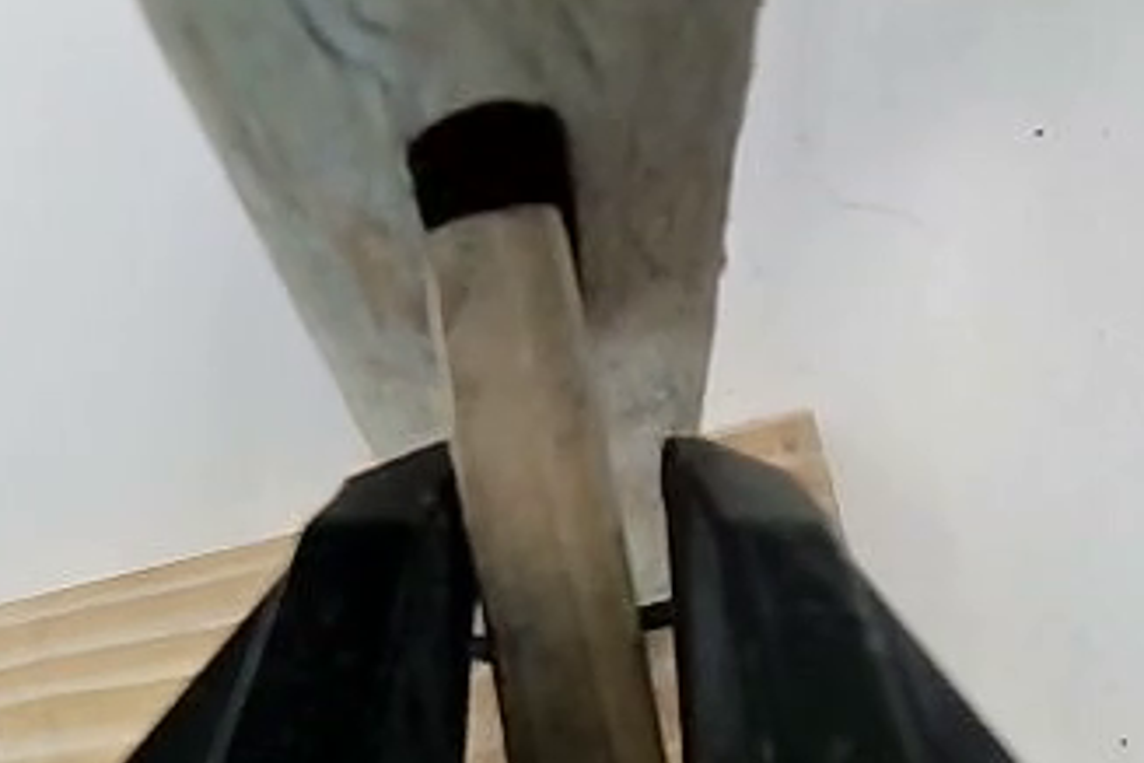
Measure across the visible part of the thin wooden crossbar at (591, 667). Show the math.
Actual size ≈ 1.1 cm
Edge pixels: (499, 683), (644, 658)
Apparent size = √((644 - 499)² + (683 - 658)²) = 147 px
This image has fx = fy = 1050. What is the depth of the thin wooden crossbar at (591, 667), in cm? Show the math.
Depth = focal length × actual size / apparent size = 1050 × 1.1 / 147 = 7.9 cm
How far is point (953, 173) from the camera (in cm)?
20.8
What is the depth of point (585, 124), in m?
0.088
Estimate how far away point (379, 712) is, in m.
0.069
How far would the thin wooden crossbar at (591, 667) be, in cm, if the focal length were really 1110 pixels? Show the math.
Depth = focal length × actual size / apparent size = 1110 × 1.1 / 147 = 8.3 cm
